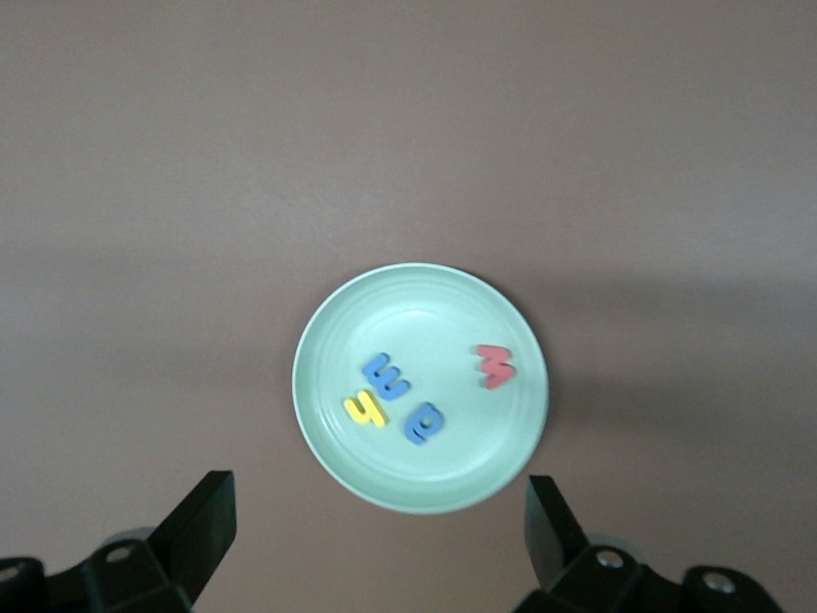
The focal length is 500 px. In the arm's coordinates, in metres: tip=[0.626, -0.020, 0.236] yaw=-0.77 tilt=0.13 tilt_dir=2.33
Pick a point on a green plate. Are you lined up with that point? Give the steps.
Green plate: pixel (427, 316)
Where the gripper would land: (438, 365)
Offset right in the image ≈ -0.009 m
Offset up in the image ≈ 0.039 m
Image right, in the arm's axes = (cos(yaw), sin(yaw)) = (cos(-0.77), sin(-0.77)) = (0.718, -0.696)
Image up, in the arm's axes = (-sin(yaw), cos(yaw)) = (0.696, 0.718)
Move = offset right × image right + offset up × image up = -0.009 × (0.718, -0.696) + 0.039 × (0.696, 0.718) = (0.021, 0.034) m
Target = tip + move = (0.626, -0.020) + (0.021, 0.034) = (0.647, 0.014) m
Length of the move = √(0.021² + 0.034²) = 0.040 m
Lined up (within 0.02 m)? 0.040 ≥ 0.02, so no
